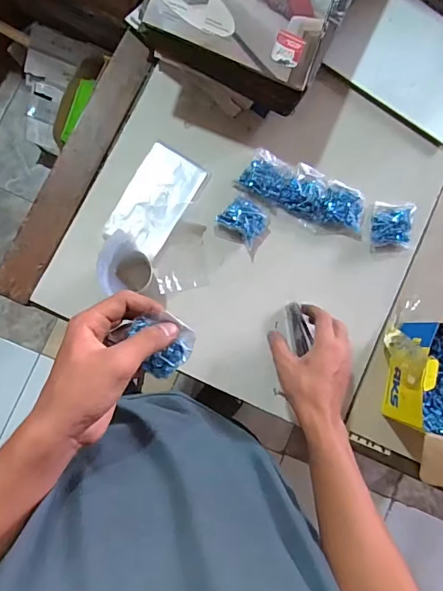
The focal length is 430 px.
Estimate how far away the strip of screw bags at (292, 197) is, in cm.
63.6
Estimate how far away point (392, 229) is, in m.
0.641
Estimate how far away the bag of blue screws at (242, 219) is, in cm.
61.5
